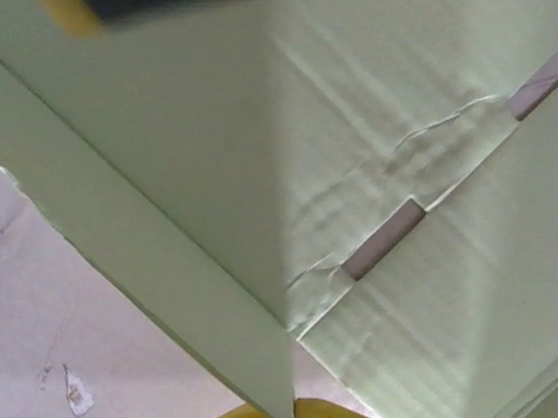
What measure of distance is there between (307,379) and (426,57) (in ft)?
0.23

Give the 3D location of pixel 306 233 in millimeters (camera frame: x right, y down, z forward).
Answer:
(6, 5, 110)

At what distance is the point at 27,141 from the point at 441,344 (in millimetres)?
90

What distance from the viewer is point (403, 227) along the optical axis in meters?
0.11

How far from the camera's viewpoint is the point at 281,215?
0.11m

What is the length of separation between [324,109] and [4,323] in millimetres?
79

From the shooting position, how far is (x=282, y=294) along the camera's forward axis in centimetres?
11.2

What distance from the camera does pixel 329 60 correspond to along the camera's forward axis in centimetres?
10.6

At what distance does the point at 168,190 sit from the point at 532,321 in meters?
0.08

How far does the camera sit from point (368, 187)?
108 mm

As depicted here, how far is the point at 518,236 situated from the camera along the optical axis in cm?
10.9

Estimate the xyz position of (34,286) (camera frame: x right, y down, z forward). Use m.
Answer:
(-0.050, 0.016, 0.113)

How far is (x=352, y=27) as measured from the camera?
105mm

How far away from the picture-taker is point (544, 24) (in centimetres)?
10.3

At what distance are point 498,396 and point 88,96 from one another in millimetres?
104

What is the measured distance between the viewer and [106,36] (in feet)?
0.35

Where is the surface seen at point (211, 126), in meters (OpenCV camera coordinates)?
(-0.013, -0.016, 0.108)
